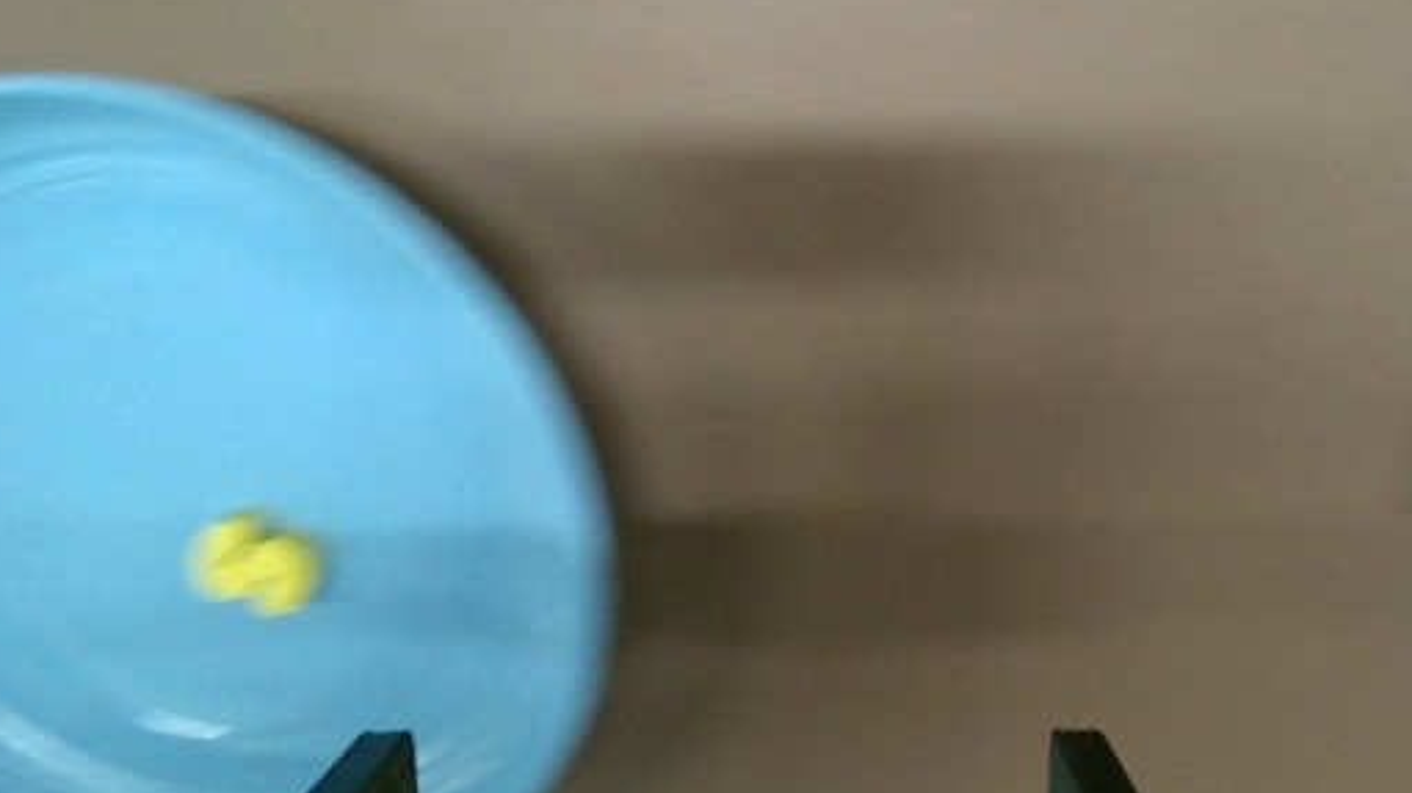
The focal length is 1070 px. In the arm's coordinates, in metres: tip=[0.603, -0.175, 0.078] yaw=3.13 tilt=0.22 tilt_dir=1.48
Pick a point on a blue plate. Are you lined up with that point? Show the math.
Blue plate: at (192, 330)
Where the gripper would land: (765, 504)
Error right in the image ≈ -0.122 m
Error up in the image ≈ 0.046 m
Image right, in the arm's axes = (cos(yaw), sin(yaw)) = (cos(3.13), sin(3.13)) = (-1.000, 0.012)
Image up, in the arm's axes = (-sin(yaw), cos(yaw)) = (-0.012, -1.000)
Move = error right × image right + error up × image up = -0.122 × (-1.000, 0.012) + 0.046 × (-0.012, -1.000) = (0.121, -0.047) m
Target = tip + move = (0.603, -0.175) + (0.121, -0.047) = (0.724, -0.222) m
Length of the move = √(0.121² + (-0.047)²) = 0.130 m
Lined up (within 0.02 m)? 0.130 ≥ 0.02, so no
